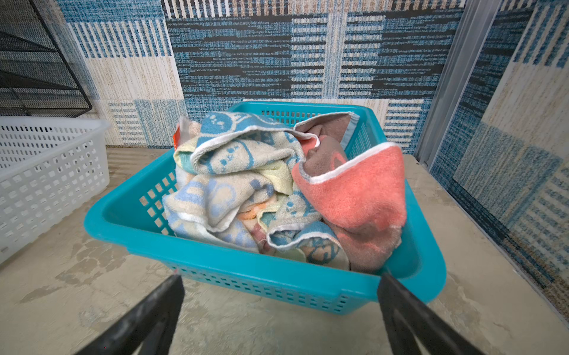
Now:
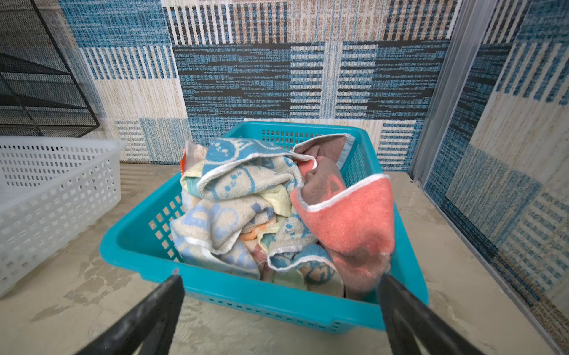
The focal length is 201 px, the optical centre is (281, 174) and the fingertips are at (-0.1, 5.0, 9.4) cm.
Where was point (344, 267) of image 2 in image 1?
[350, 243]
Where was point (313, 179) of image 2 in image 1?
[316, 155]
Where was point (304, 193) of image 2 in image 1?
[306, 168]
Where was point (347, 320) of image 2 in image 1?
[355, 294]
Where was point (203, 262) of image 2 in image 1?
[198, 239]
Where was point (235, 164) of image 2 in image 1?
[231, 136]
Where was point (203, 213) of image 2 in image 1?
[198, 188]
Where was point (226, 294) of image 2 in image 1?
[224, 269]
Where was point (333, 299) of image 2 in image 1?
[341, 272]
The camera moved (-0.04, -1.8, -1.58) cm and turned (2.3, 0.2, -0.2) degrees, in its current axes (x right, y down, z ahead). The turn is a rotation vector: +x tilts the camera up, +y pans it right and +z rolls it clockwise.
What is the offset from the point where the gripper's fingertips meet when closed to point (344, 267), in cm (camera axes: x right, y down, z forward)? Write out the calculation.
In image 1: (350, 243)
Lens distortion: small, but non-square pixels can throw off triangulation
Depth ≈ 18.2 cm
Right of the camera ≈ 5.7 cm
Down from the camera ≈ 7.9 cm
From the fingertips = (right, down, depth) - fingertips = (5.7, 7.9, 18.2) - (-0.1, 5.0, 9.4) = (5.8, 2.9, 8.8) cm
Between the fingers? no
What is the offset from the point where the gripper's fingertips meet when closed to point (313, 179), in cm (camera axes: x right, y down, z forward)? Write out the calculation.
In image 1: (316, 155)
Lens distortion: small, but non-square pixels can throw off triangulation
Depth ≈ 25.3 cm
Right of the camera = (x - centre x) * depth / focal length = (313 - 281) * 25.3 / 201 = 4.0 cm
Down from the camera = (y - centre y) * depth / focal length = (179 - 174) * 25.3 / 201 = 0.6 cm
From the fingertips = (right, down, depth) - fingertips = (4.0, 0.6, 25.3) - (-0.1, 5.0, 9.4) = (4.1, -4.4, 15.9) cm
Between the fingers? no
